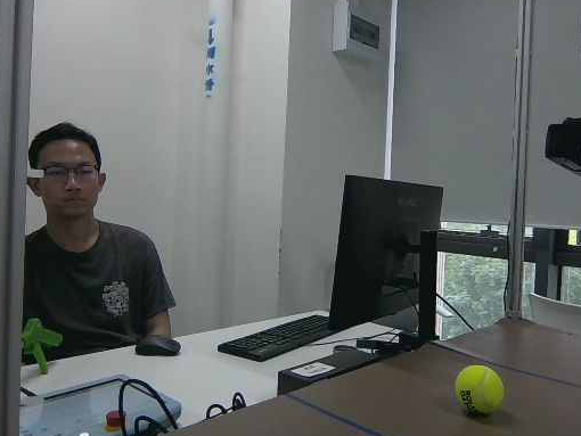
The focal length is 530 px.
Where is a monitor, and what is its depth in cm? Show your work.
Location: (385, 212)
Opposite edges: (382, 316), (397, 181)
Size in pixels = √((397 − 382)² + (316 − 181)²) = 136 px
Actual size ≈ 31.5 cm
Distance = focal length × actual size ÷ size in pixels = 530 × 31.5 ÷ 136 = 122.8 cm
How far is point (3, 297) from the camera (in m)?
0.504
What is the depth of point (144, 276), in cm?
158.3
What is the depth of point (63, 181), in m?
1.383
